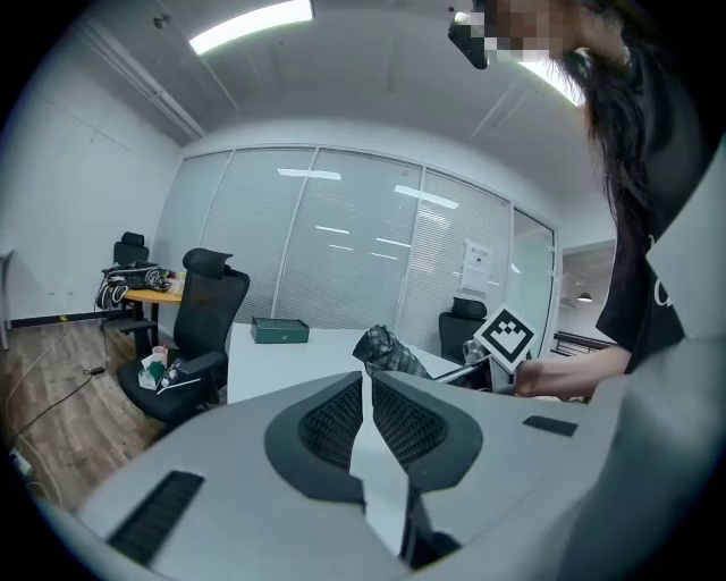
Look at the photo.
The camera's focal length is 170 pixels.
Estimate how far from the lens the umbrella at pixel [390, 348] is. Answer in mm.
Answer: 224
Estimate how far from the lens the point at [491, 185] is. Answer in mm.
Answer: 1468
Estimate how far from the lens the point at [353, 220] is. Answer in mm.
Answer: 1426
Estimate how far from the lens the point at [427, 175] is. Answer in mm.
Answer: 1446
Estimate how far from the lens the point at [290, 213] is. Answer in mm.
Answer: 1405
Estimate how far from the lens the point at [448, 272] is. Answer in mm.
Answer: 1450
